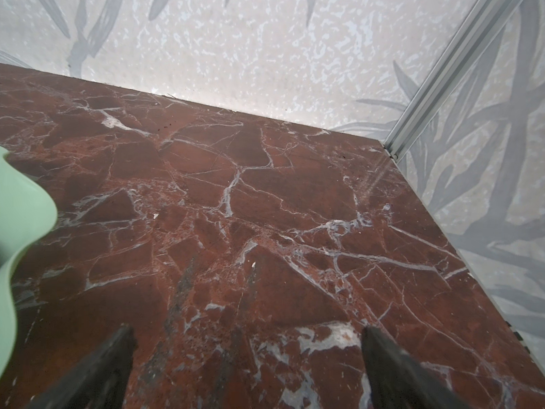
(1) Where along the depth axis is the spot at pixel <123, 366>, counting from the camera? A rough figure will do.
Solution: 8 cm
(2) Which is the more faraway one, the spot at pixel <94, 316> or the spot at pixel <238, 73>?
Solution: the spot at pixel <238, 73>
(3) I need to know which of the spot at pixel <330, 334> and the spot at pixel <226, 376> is farther from the camera.
Solution: the spot at pixel <330, 334>
(4) Find out if the spot at pixel <263, 256> is farther than 9 cm from the camera
(yes/no)
Solution: yes
(5) From the spot at pixel <238, 73>, how far is the spot at pixel <263, 256>? A rough figure will do.
Solution: 32 cm
(6) Let me know the depth of the spot at pixel <333, 348>. A rough figure will do.
Solution: 18 cm
